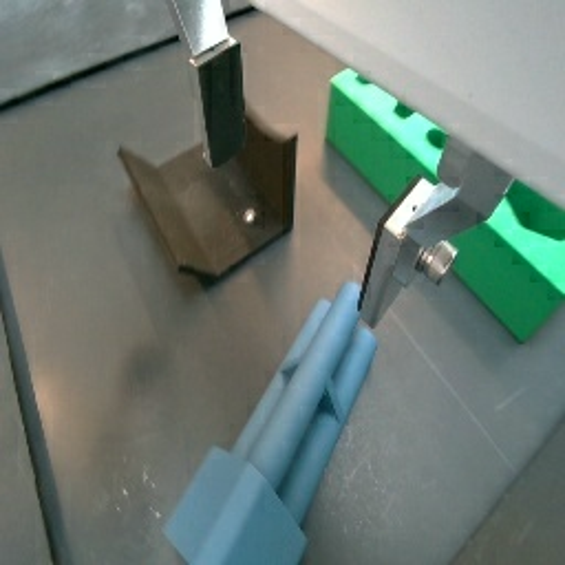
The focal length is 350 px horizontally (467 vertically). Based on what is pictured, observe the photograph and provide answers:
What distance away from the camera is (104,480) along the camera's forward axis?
0.21 meters

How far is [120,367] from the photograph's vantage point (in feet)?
0.81

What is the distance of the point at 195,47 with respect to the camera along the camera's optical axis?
138 mm

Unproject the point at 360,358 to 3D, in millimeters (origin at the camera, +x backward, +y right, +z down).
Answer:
(-228, 56, 38)

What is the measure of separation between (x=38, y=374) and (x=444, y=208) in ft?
0.89

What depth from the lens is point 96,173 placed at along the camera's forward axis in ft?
1.11

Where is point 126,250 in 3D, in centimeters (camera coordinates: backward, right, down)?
(-29.6, -12.8, -2.1)

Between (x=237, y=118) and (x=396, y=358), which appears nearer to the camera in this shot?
(x=237, y=118)

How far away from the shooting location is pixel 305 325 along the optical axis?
242 mm

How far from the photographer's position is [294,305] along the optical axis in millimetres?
272

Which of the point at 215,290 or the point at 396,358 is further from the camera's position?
the point at 215,290

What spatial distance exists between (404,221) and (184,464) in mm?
179

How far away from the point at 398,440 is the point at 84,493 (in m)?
0.20

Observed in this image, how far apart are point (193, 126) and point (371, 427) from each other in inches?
11.30

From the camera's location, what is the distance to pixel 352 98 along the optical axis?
311 mm

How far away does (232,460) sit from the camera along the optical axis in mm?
173

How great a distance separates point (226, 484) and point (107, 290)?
17.4 centimetres

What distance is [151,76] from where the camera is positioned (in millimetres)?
413

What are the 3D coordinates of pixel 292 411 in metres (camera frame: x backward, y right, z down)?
(-0.183, 0.009, 0.052)

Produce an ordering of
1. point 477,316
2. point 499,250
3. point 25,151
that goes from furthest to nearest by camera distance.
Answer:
point 25,151 → point 477,316 → point 499,250

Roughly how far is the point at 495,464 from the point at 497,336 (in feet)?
0.25

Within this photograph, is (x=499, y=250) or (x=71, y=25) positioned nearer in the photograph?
(x=499, y=250)

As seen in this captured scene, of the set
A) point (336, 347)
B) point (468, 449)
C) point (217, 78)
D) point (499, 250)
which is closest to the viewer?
point (217, 78)
